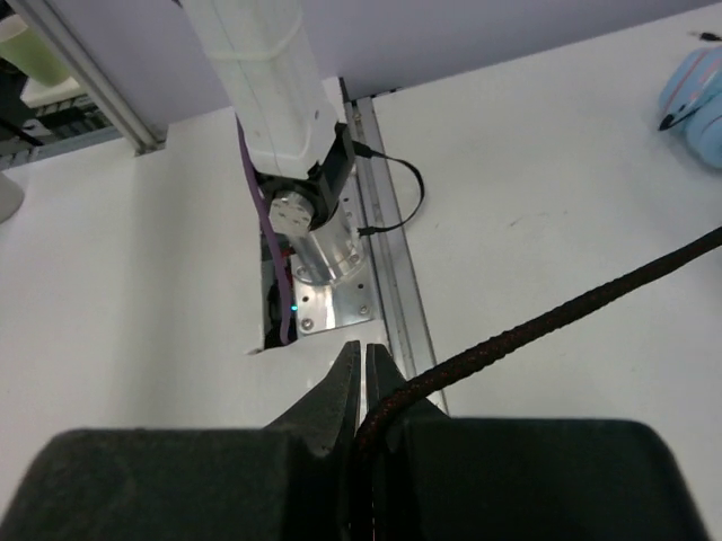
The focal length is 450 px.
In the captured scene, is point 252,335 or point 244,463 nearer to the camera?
point 244,463

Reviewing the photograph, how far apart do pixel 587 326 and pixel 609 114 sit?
0.910ft

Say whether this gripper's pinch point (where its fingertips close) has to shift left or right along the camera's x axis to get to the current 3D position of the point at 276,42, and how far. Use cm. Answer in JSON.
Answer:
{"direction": "left", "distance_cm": 4.9}

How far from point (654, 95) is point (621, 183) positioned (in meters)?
0.14

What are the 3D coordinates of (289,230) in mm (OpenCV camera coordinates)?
(-68, -38, 394)

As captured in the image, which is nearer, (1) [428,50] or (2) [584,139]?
(2) [584,139]

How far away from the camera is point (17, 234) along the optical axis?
62.4 cm

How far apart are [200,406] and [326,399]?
40.2 centimetres

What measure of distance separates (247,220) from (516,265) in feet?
1.05

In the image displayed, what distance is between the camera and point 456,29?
1.940 ft

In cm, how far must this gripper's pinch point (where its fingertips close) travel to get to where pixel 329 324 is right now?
30.5

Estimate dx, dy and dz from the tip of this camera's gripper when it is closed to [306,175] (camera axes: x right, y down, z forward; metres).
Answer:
(-0.044, -0.098, 0.187)

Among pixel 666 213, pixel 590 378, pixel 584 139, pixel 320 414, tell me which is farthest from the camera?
pixel 584 139

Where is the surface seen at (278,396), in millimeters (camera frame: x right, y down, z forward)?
(-86, 119, 431)

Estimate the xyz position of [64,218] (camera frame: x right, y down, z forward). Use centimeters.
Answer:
(-42.7, -7.9, 62.0)

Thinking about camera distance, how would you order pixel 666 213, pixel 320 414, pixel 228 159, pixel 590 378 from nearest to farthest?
1. pixel 320 414
2. pixel 590 378
3. pixel 666 213
4. pixel 228 159

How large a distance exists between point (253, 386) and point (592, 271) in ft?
1.16

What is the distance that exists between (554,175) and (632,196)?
0.08 metres

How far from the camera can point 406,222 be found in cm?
50.4

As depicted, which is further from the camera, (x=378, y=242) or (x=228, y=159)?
(x=228, y=159)

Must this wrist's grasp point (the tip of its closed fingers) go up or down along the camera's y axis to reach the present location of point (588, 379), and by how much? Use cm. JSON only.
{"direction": "down", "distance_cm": 6.9}

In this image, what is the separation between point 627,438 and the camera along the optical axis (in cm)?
3.4

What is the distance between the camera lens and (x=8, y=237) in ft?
2.05

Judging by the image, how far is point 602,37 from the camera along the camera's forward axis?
0.59m

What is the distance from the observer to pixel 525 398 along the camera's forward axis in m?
0.39

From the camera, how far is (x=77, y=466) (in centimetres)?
3.2

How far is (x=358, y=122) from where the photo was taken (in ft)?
1.98
